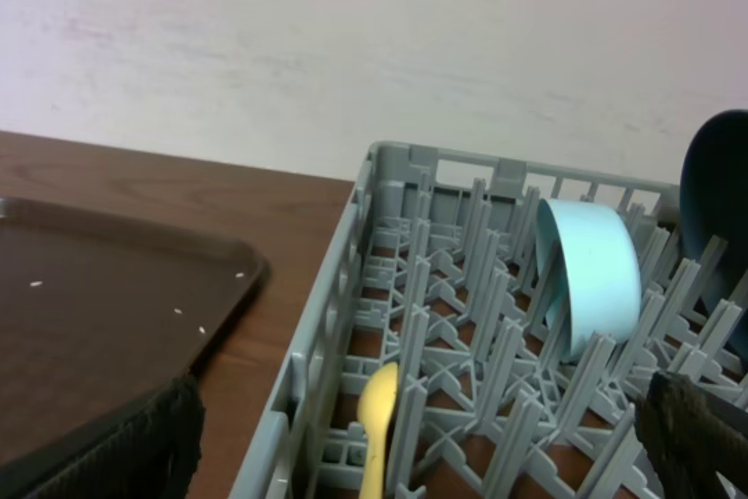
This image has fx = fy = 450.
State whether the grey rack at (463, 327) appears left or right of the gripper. right
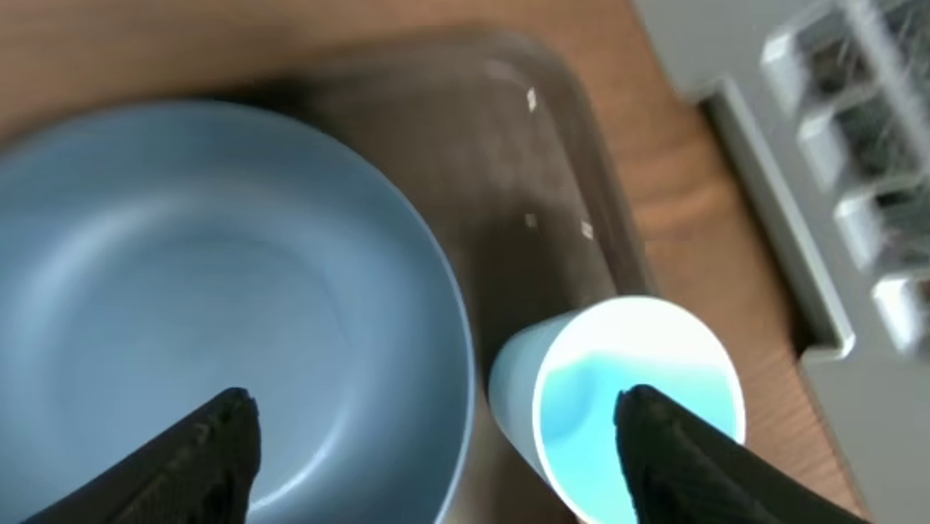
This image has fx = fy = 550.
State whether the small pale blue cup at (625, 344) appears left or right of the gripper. right
